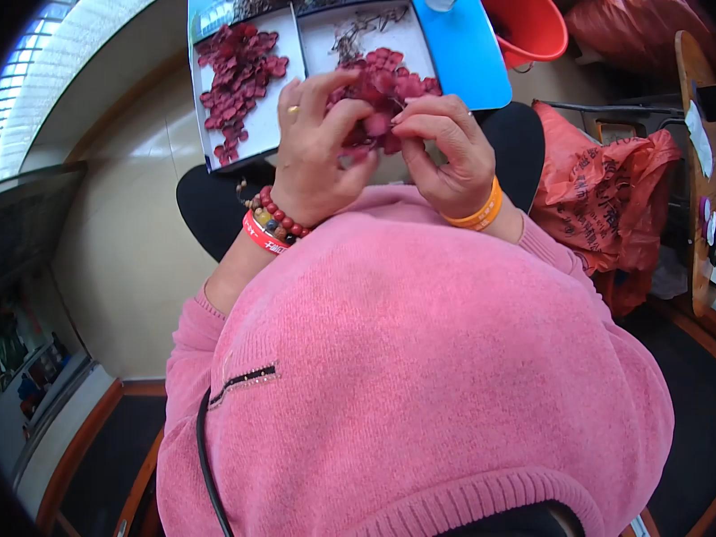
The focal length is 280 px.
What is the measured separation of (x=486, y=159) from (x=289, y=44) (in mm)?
421

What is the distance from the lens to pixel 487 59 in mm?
357

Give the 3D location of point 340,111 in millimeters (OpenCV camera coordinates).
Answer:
(-15, -120, 185)

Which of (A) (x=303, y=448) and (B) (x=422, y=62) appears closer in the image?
(A) (x=303, y=448)

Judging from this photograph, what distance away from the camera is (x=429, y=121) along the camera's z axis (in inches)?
6.47

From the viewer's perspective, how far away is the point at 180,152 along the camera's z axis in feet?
2.805

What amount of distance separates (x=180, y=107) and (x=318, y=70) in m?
0.756

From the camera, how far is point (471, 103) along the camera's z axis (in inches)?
14.94

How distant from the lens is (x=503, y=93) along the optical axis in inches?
15.10

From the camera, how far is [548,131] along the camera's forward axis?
21.72 inches

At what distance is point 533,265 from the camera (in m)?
0.152

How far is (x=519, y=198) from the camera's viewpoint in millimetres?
428

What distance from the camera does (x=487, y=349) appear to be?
0.129m

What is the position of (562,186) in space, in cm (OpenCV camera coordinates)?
(50.4, -20.7, 51.8)

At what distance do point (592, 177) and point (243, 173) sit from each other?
2.526 feet

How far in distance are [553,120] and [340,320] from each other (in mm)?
833

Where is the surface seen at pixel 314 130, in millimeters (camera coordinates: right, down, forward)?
(-34, -103, 186)

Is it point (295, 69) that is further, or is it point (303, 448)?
point (295, 69)

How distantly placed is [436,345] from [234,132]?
0.491 meters

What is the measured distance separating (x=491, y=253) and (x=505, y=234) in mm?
106
